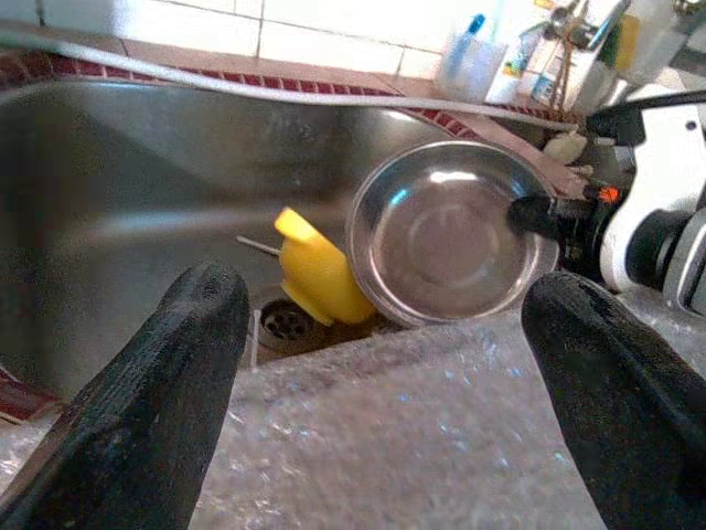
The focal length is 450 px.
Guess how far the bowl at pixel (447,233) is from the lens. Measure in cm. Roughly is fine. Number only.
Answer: 36
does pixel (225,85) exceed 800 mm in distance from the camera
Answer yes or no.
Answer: no
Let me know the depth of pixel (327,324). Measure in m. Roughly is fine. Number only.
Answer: 0.39
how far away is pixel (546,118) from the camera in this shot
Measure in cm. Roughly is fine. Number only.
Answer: 63
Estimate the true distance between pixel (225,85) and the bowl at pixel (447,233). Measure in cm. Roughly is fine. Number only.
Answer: 23
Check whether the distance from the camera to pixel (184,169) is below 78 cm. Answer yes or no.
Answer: yes
